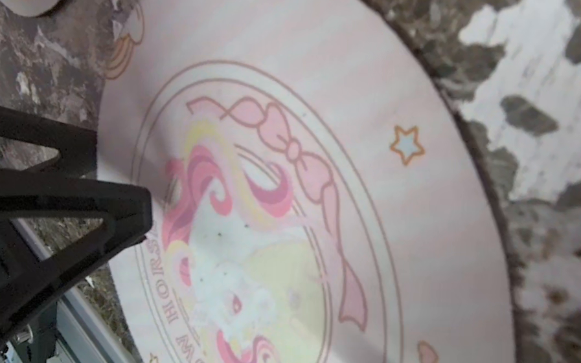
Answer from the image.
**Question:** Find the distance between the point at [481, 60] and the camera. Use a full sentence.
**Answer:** From the lens, the point at [481, 60] is about 82 millimetres away.

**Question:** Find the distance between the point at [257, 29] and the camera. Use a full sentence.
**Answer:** From the lens, the point at [257, 29] is about 121 millimetres away.

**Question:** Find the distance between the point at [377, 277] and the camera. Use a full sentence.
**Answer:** From the lens, the point at [377, 277] is about 108 millimetres away.

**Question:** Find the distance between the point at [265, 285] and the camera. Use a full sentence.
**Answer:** From the lens, the point at [265, 285] is about 139 millimetres away.

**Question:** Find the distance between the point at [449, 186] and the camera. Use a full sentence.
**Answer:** From the lens, the point at [449, 186] is about 90 millimetres away.

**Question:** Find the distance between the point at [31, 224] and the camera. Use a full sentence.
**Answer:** From the lens, the point at [31, 224] is about 279 millimetres away.

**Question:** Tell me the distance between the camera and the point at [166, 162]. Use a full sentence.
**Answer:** As far as I can tell, the point at [166, 162] is 165 millimetres from the camera.

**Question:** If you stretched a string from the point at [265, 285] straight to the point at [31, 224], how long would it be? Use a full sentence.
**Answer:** distance from the point at [265, 285] to the point at [31, 224] is roughly 196 millimetres

